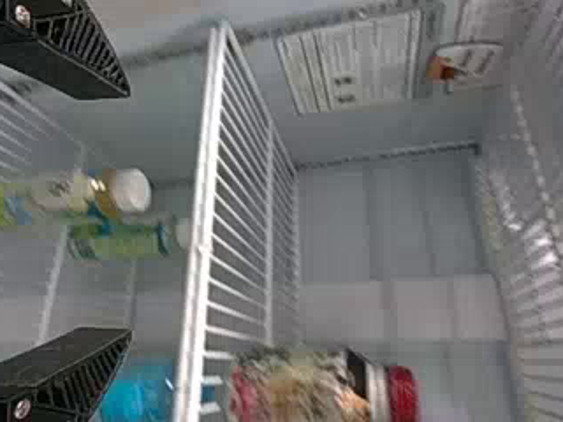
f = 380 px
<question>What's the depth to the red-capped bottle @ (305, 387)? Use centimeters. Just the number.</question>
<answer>26.1</answer>
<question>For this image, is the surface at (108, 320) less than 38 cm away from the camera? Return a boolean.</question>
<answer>False</answer>
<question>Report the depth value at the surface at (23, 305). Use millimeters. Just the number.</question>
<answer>437</answer>
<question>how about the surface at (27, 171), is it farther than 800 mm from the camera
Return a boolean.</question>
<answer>False</answer>
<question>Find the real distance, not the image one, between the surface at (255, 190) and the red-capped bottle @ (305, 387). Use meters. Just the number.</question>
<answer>0.214</answer>
